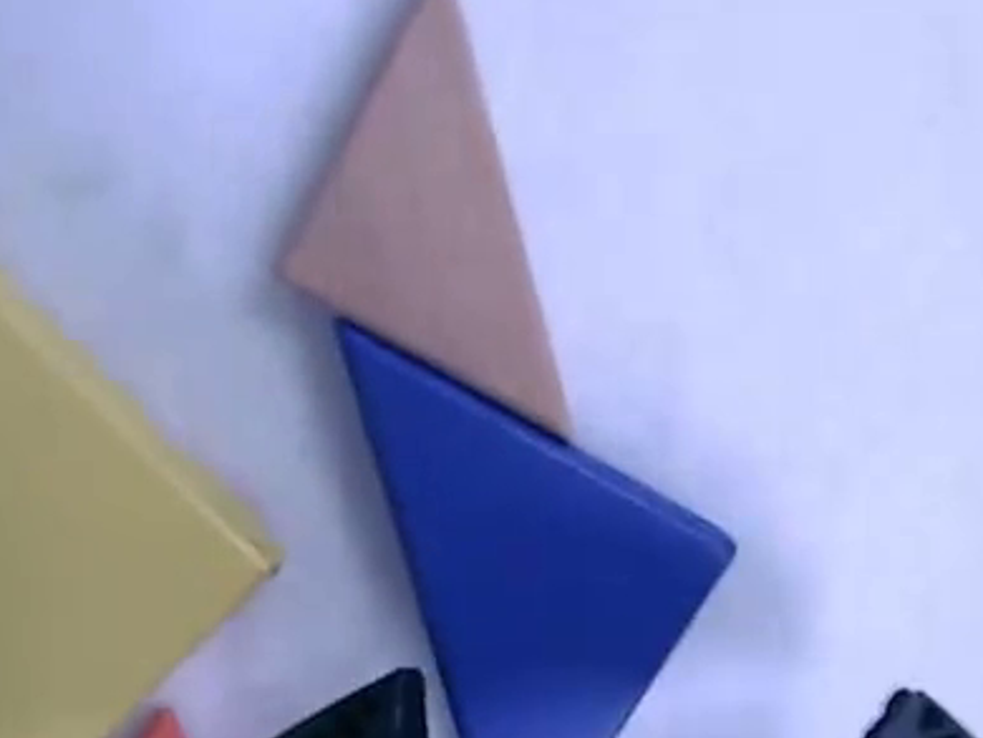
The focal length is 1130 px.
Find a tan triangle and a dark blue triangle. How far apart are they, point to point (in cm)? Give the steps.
Tan triangle: at (409, 245), depth ≈ 10.8 cm
Dark blue triangle: at (560, 575), depth ≈ 11.6 cm
Difference in the image plane ≈ 3.5 cm
Depth difference = 11.6 - 10.8 = 0.8 cm
Distance = sqrt(difference in the image plane^2 + depth difference^2) = sqrt(3.5^2 + 0.8^2) = 3.6 cm
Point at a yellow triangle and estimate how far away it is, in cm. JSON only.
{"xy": [16, 555], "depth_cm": 11.4}
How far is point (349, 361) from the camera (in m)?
0.110
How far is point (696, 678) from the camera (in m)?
0.123
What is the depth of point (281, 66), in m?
0.105
